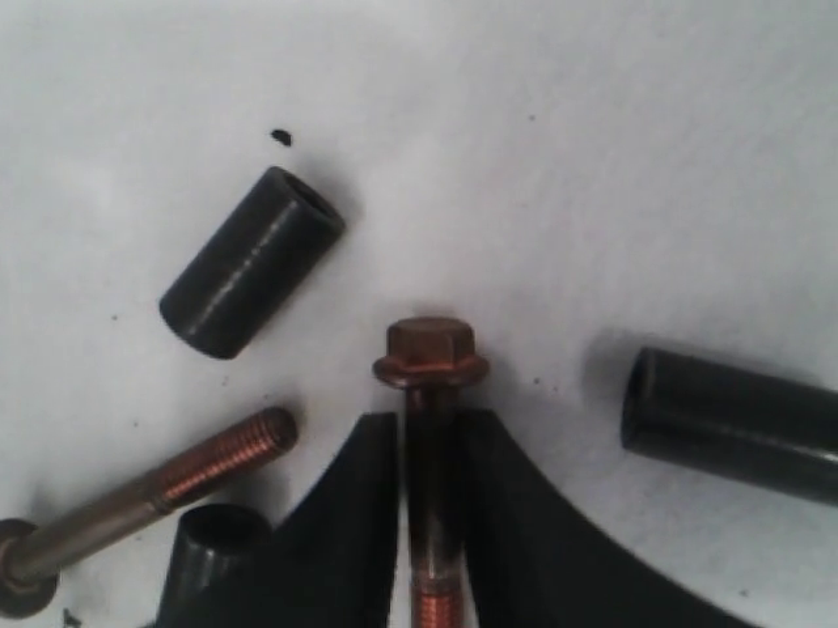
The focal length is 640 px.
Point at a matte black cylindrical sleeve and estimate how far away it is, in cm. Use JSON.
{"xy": [283, 228], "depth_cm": 10.4}
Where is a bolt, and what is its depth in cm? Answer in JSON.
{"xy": [36, 552], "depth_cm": 12.4}
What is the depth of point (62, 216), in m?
0.126
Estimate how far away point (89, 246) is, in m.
0.126
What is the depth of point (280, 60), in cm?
11.7
